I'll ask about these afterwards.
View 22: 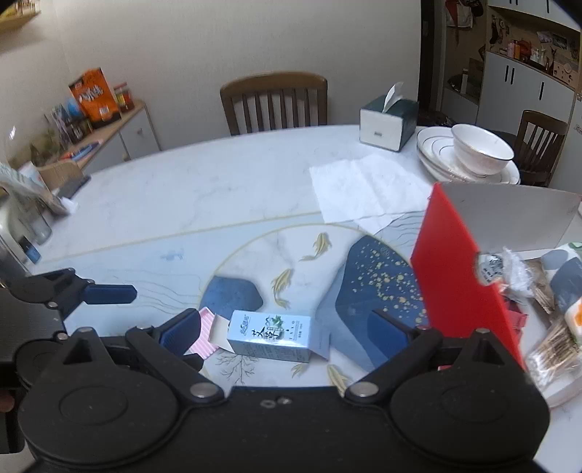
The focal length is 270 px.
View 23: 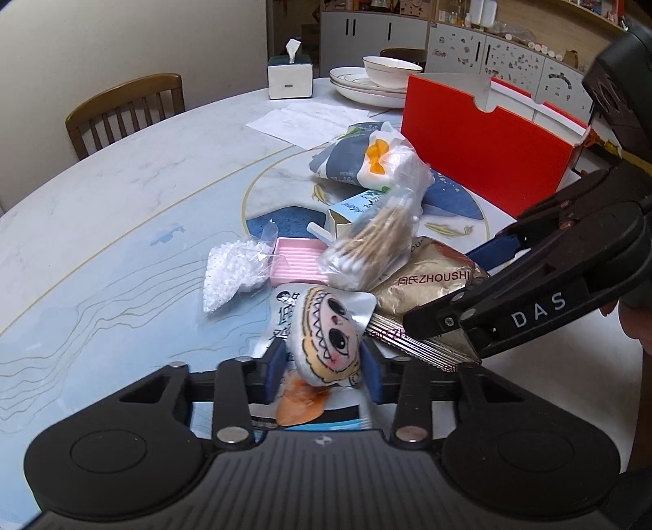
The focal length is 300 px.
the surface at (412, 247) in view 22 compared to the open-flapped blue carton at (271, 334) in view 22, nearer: The open-flapped blue carton at (271, 334) in view 22.
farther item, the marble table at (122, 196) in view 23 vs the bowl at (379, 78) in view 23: The bowl.
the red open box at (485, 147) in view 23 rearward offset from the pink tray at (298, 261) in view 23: 5.1 cm.
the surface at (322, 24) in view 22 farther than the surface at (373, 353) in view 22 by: 59.4 cm.
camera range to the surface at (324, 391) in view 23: 14.2 cm.
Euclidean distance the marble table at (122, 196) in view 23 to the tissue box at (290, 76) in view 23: 37.9 cm.
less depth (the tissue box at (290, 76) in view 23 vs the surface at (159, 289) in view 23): The surface at (159, 289) in view 23.
